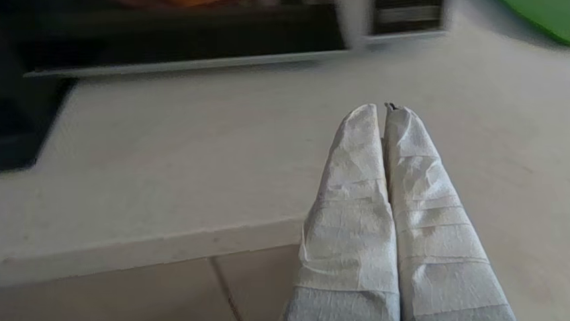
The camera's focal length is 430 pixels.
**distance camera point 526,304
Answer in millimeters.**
It's 304 millimeters away.

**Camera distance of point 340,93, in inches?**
Estimated at 19.6 inches.

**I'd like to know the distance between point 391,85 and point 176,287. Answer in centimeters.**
Somewhere around 31.4 centimeters.

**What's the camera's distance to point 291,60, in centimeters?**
Estimated at 51.9 centimeters.

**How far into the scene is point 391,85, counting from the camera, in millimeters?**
Somewhere near 498 millimeters.

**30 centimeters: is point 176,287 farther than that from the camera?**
Yes

